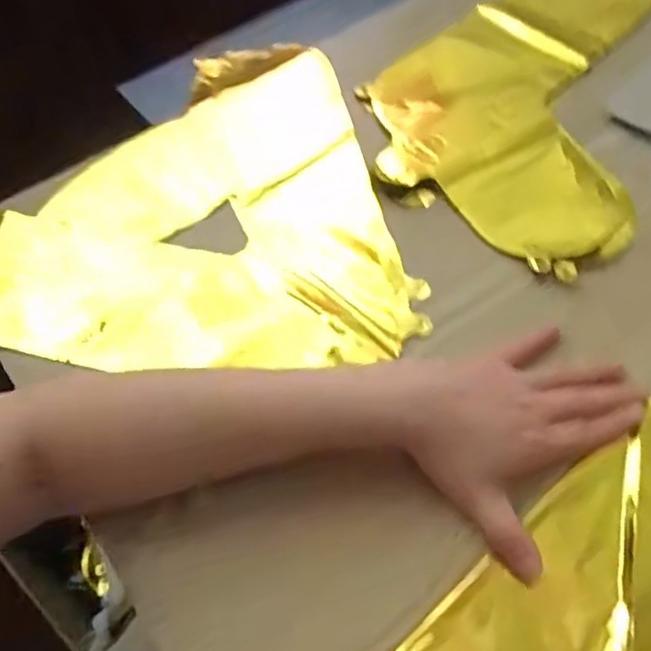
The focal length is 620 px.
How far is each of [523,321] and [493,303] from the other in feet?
0.082

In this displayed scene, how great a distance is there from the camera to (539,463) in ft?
1.118

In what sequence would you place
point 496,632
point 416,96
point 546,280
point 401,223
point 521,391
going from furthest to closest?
1. point 416,96
2. point 401,223
3. point 546,280
4. point 521,391
5. point 496,632

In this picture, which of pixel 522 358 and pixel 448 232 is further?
pixel 448 232

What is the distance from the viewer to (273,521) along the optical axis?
33.9 cm

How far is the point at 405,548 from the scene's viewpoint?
33.4cm

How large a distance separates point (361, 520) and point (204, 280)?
0.222 metres

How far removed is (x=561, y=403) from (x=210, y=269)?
0.869 ft

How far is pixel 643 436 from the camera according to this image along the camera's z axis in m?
0.353

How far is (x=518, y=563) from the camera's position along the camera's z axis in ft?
1.034

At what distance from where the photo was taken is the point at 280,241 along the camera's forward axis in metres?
0.470

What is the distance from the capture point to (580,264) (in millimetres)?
427

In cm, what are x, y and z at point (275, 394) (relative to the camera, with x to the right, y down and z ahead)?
(-2.7, 3.7, 34.1)

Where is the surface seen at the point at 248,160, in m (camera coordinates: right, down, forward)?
(-0.069, -0.149, 0.567)

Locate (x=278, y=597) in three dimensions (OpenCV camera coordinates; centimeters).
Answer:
(-2.4, 14.1, 32.6)

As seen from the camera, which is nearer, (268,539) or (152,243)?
(268,539)

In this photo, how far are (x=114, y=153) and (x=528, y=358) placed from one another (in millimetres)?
364

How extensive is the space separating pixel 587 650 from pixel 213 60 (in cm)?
57.1

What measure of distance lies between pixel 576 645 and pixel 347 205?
361 millimetres

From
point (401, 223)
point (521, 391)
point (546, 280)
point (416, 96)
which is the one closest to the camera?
point (521, 391)

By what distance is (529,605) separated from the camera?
31.4cm

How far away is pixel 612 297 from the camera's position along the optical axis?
413 millimetres

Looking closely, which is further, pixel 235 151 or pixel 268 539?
pixel 235 151
